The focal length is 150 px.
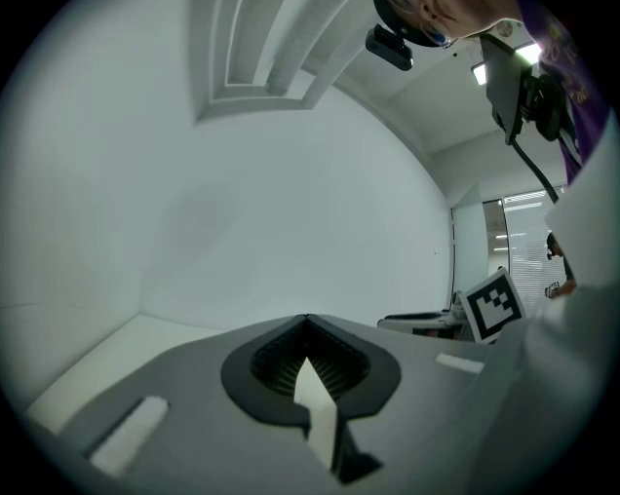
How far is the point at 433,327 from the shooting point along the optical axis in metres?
0.130

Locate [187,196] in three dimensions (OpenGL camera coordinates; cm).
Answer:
(-45.0, 18.8, -43.3)

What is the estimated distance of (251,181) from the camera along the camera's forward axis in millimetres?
547

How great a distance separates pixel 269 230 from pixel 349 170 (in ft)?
2.022

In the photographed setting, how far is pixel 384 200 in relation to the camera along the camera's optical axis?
0.960 m

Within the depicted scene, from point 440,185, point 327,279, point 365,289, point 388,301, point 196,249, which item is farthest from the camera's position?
point 440,185

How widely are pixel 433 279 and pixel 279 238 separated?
1751 mm

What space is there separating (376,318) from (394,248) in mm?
495

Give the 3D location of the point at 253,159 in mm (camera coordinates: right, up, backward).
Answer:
(-241, 381, -555)

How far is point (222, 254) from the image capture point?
48.7 centimetres

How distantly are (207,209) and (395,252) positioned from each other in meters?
1.132

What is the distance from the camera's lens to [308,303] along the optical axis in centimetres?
63.4

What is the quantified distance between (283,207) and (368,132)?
3.396 feet

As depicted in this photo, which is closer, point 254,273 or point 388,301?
point 254,273

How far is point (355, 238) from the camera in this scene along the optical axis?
79.1 centimetres

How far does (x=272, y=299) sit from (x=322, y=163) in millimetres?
713

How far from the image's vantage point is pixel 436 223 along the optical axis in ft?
4.958

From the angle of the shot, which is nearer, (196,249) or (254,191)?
(196,249)

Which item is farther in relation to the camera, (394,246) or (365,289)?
(394,246)

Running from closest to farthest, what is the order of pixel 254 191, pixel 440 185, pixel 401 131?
pixel 254 191, pixel 401 131, pixel 440 185

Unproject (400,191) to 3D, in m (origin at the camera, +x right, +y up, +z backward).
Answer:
(0.766, 0.476, -1.092)

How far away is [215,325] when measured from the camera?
0.451 metres

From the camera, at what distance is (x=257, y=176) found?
56.1 centimetres
